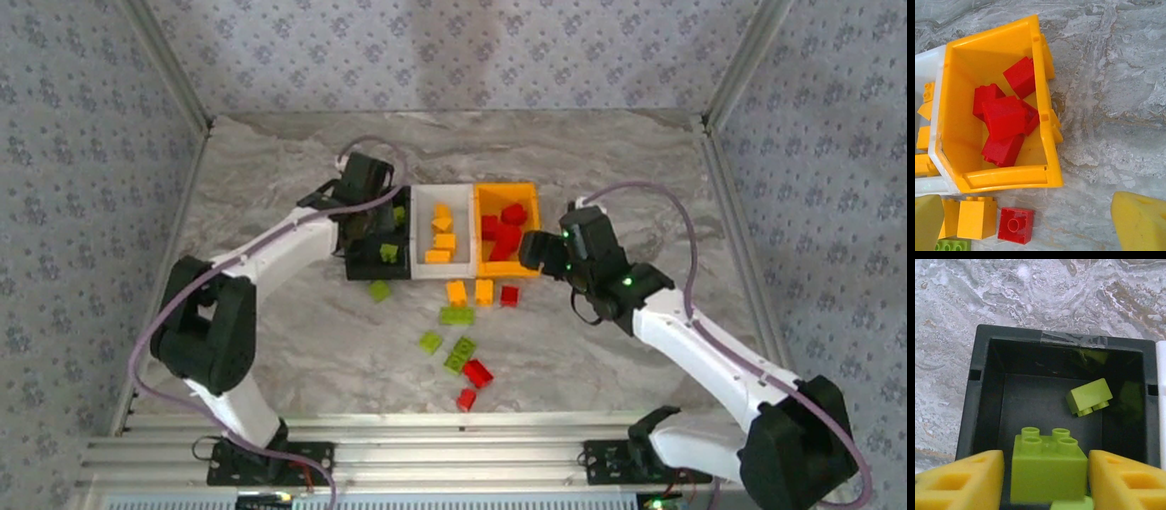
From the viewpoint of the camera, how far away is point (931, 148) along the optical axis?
0.667 feet

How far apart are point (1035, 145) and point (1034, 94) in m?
0.071

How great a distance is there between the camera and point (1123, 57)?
0.262 metres

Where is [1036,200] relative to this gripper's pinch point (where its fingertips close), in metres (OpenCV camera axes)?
(0.001, 0.052, 0.144)

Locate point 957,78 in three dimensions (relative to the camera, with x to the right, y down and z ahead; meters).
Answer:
(-0.101, -0.058, 0.241)

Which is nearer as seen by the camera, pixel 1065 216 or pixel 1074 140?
pixel 1065 216

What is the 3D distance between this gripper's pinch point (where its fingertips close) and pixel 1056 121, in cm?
11.3

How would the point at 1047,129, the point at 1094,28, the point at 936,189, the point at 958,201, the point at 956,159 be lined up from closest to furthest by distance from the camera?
1. the point at 1047,129
2. the point at 956,159
3. the point at 936,189
4. the point at 958,201
5. the point at 1094,28

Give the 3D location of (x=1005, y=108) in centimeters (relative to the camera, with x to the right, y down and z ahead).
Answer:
(-3.7, -1.8, 21.4)

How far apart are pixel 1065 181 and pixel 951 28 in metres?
0.349

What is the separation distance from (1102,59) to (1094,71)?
0.019 m

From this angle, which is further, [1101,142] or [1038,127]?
[1038,127]

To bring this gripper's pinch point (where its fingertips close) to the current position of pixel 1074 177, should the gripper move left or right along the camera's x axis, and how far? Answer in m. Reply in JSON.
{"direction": "right", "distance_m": 0.044}

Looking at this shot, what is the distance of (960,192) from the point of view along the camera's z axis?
0.750 ft

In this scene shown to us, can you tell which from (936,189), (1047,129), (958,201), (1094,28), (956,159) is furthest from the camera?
(1094,28)

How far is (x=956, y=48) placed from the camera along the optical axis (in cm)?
24.2

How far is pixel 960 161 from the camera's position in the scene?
22.2cm

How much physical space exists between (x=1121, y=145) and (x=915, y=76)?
29.3 centimetres

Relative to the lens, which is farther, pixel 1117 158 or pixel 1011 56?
pixel 1011 56

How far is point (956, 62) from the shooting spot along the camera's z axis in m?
0.245

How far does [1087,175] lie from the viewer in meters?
0.230

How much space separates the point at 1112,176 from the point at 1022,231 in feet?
0.373

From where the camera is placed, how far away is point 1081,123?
0.823ft

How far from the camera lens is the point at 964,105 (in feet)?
0.804

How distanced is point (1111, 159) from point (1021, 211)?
0.368ft

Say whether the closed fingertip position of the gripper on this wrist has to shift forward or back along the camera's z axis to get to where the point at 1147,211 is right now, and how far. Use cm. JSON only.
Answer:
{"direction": "back", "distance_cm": 2.0}

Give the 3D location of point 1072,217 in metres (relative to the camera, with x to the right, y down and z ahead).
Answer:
(0.034, 0.099, 0.221)
